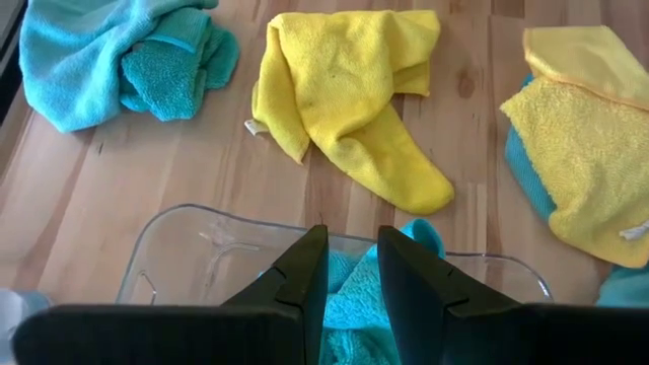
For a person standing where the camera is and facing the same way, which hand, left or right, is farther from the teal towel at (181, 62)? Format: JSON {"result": "right"}
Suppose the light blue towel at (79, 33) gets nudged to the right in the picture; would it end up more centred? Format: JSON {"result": "yes"}
